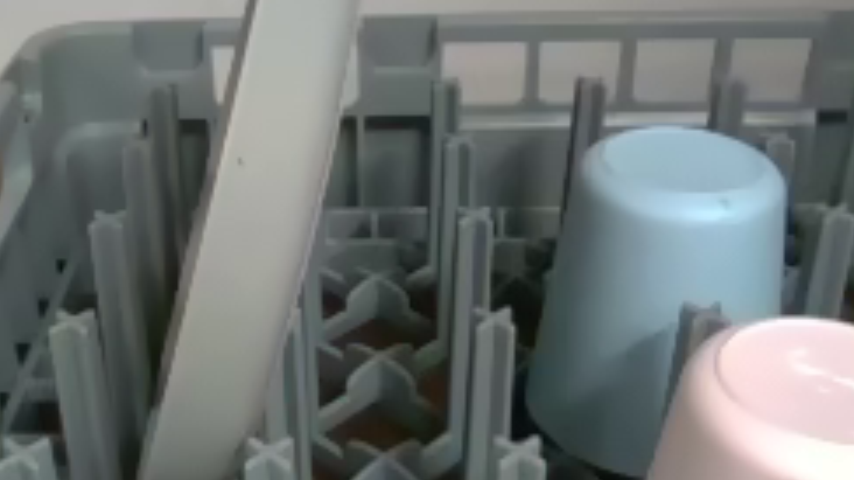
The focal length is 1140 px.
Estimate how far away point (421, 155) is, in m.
0.49
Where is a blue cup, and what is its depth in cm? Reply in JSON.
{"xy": [677, 215], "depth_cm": 29.9}
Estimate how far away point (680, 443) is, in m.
0.23
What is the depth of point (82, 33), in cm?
46.9
